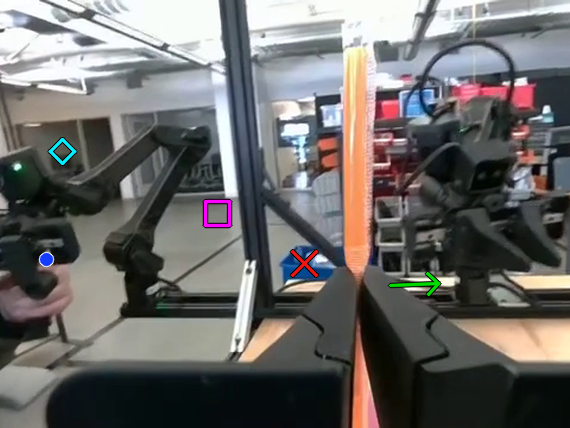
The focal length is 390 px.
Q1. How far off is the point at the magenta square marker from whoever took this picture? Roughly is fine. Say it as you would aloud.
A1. five hundred forty-five centimetres

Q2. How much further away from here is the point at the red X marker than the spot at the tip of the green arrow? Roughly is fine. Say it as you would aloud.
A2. one hundred seventy-five centimetres

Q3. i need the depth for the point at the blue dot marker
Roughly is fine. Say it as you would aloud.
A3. fifty-three centimetres

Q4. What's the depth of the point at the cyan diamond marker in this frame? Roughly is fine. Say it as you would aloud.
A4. five hundred fourteen centimetres

